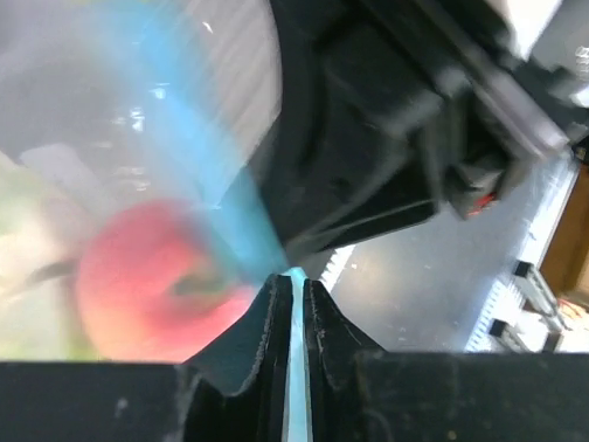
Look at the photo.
does the camera sit more than 100 centimetres from the surface at x=455, y=295

no

For this image, is the camera closer to the surface at x=1, y=29 or not, when compared with the surface at x=385, y=129?

no

Say which is nearer to the lens: the surface at x=390, y=180 or the surface at x=587, y=220.

the surface at x=390, y=180

How far do you reckon the surface at x=385, y=129 is from the surface at x=496, y=132?

3.2 centimetres

